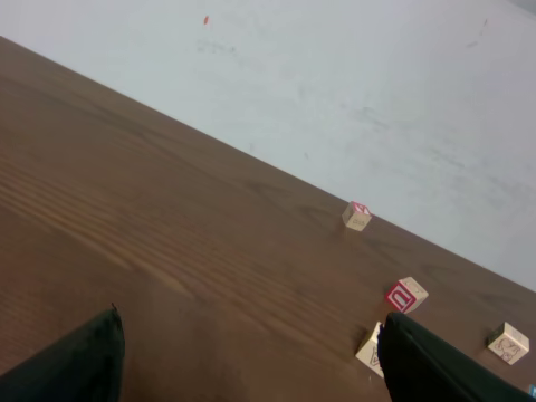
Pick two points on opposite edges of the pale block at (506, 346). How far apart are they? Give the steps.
Real size: about 3.7 cm
Opposite edges: (499, 356), (518, 331)
Apparent size = sqrt((518 - 499)^2 + (356 - 331)^2) = 31 px
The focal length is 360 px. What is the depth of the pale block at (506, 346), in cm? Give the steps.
Depth = focal length * real size / apparent size = 360 * 3.7 / 31 = 43.0 cm
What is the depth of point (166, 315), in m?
0.292
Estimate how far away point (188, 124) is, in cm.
61.9
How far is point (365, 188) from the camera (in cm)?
61.2
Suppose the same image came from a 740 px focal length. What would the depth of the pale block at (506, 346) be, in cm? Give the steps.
Depth = focal length * real size / apparent size = 740 * 3.7 / 31 = 88.3 cm
